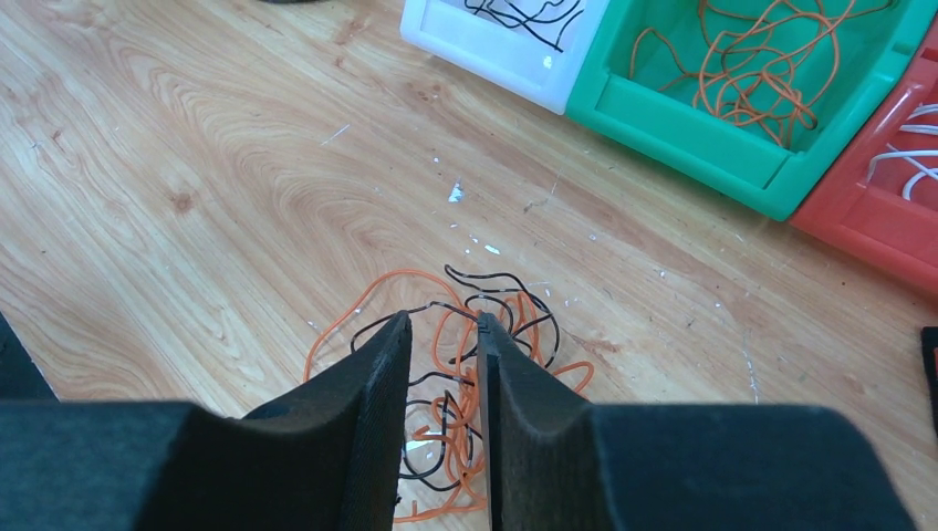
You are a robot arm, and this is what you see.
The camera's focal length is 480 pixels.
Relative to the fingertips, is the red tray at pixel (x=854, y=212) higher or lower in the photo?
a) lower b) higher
b)

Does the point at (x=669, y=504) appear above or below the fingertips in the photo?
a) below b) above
a)

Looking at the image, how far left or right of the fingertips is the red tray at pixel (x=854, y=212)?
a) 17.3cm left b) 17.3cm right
b)

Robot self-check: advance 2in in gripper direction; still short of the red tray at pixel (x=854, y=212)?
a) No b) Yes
b)

